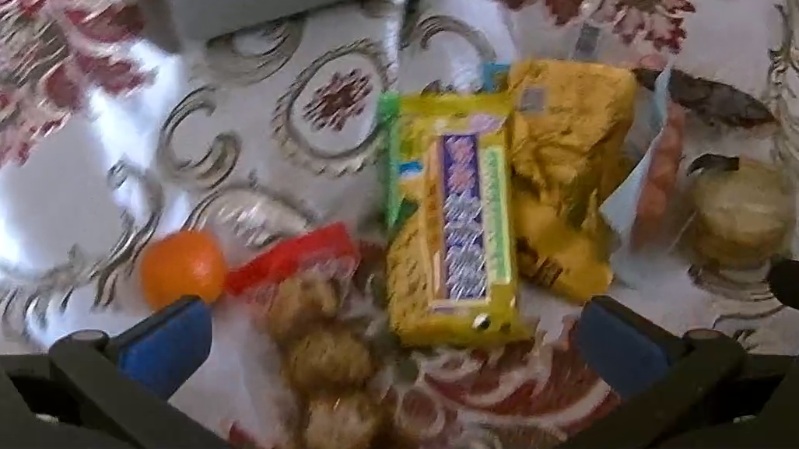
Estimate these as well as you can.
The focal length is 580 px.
**Question:** After mirroring the image left-to-right, would the yellow packet @ (450, 254) sit to the right or left of the orange ball?
1. left
2. right
**Answer:** 1

**Question:** To remove the orange ball from the shot by discarding one half, left or right, which half goes?
1. right
2. left
**Answer:** 2

